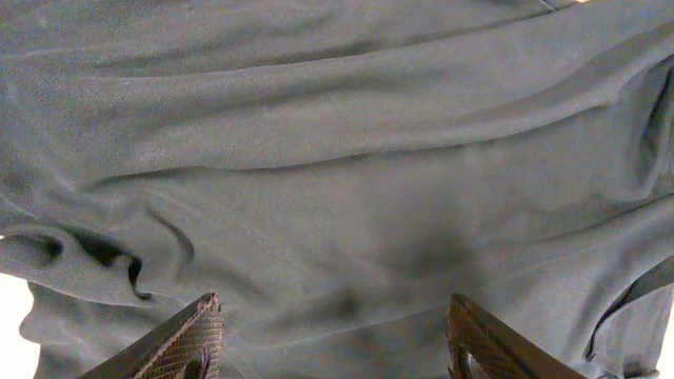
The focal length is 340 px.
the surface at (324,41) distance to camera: 238 millimeters.
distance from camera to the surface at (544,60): 280 millimeters.
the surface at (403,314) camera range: 271 millimeters.
